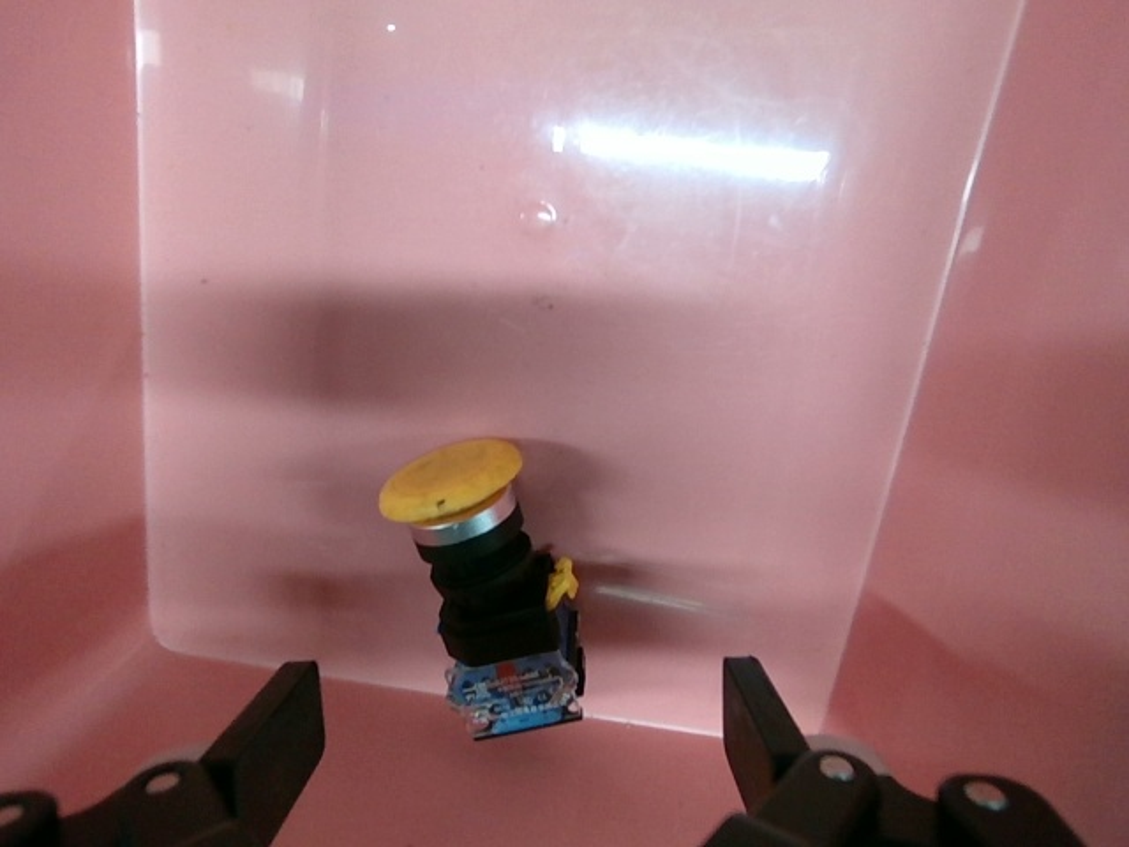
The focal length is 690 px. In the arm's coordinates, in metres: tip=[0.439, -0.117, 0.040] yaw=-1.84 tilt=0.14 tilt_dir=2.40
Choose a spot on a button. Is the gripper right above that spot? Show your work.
Button: pixel (473, 572)
Spot straight below the gripper: (531, 636)
Error right in the picture: about -0.015 m
Error up in the picture: about 0.019 m
Picture right, in the arm's axes = (cos(yaw), sin(yaw)) = (cos(-1.84), sin(-1.84)) = (-0.266, -0.964)
Picture up, in the arm's axes = (-sin(yaw), cos(yaw)) = (0.964, -0.266)
Move = error right * picture right + error up * picture up = -0.015 * (-0.266, -0.964) + 0.019 * (0.964, -0.266) = (0.022, 0.009) m
Goal = tip + move = (0.439, -0.117) + (0.022, 0.009) = (0.461, -0.108) m
Distance to move = sqrt(0.022^2 + 0.009^2) = 0.024 m
Lined up (within 0.02 m)? 0.024 >= 0.02, so no
